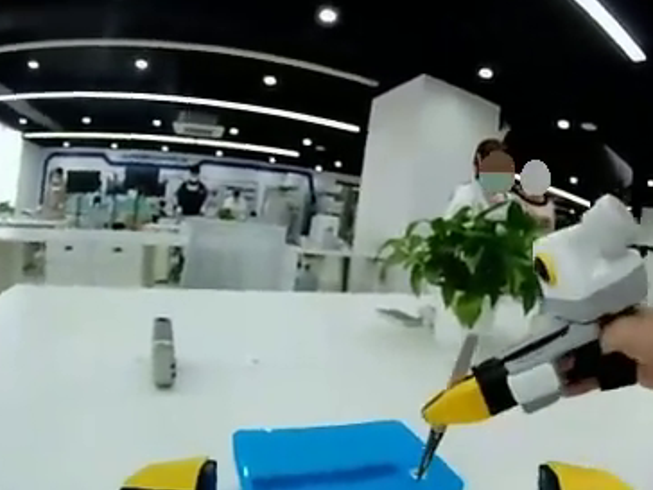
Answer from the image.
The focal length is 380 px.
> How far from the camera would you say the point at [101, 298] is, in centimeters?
~87.1 cm
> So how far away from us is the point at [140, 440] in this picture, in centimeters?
~33.4 cm
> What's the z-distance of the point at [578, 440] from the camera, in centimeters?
~36.8 cm
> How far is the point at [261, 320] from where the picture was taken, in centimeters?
~85.8 cm
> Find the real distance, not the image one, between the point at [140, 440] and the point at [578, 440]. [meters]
~0.538 m
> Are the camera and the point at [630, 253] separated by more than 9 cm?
Yes
